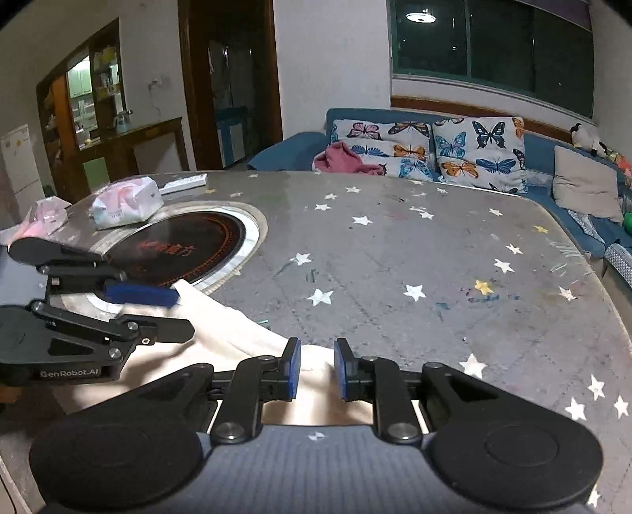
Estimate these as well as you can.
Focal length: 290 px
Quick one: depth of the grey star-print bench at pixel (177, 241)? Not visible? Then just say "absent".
absent
Find the round black cooktop. Give the pixel, then the depth in centimetres. Not visible? Then just say "absent".
(190, 249), 36.4 centimetres
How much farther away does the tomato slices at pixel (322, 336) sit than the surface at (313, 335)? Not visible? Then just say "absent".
absent
Which one is more distant from the lens: the surface at (100, 98) or the surface at (194, 246)?
The surface at (100, 98)
